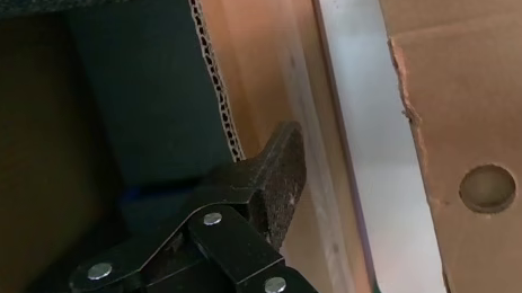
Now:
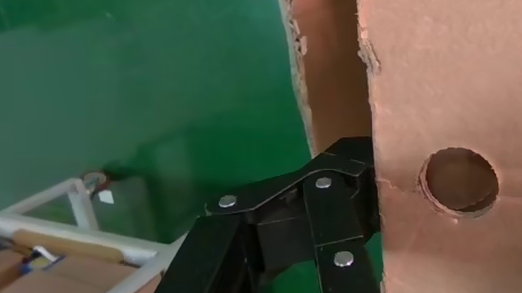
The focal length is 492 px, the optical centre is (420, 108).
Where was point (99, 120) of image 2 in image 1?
out of view
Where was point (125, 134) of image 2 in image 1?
out of view
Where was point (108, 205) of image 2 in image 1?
out of view
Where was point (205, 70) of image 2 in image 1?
out of view
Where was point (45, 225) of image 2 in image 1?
out of view
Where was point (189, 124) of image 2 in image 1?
out of view
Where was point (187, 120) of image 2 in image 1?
out of view
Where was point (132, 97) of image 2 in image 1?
out of view
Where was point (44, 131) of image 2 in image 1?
out of view
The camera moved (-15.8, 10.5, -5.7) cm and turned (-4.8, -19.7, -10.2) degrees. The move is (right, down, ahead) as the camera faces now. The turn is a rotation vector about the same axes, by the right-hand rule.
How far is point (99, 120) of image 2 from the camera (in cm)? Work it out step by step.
Match in image 1: out of view, so can't triangulate
Depth: about 177.8 cm
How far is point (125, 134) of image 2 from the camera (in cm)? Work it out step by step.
Match in image 1: out of view, so can't triangulate
Depth: about 176.8 cm
